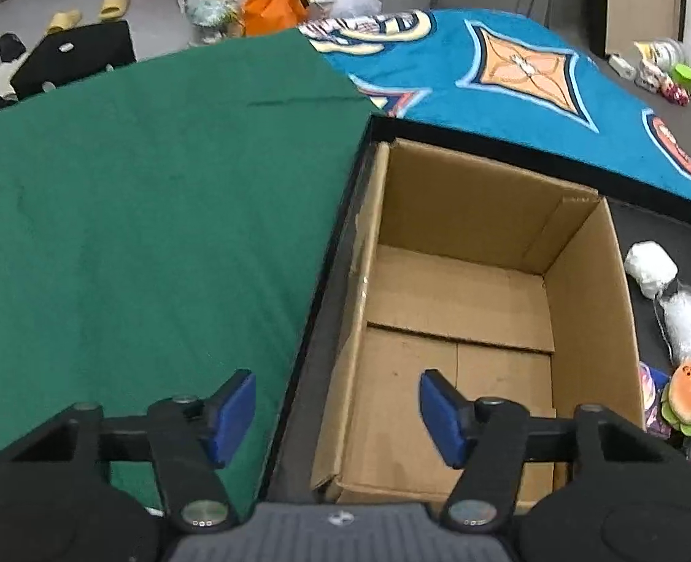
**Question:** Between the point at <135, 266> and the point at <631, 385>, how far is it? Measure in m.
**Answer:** around 0.336 m

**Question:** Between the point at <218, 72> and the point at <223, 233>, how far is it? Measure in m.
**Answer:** around 0.233 m

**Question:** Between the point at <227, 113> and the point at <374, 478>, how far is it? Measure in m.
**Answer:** around 0.357 m

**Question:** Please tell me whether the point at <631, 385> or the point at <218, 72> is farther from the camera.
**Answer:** the point at <218, 72>

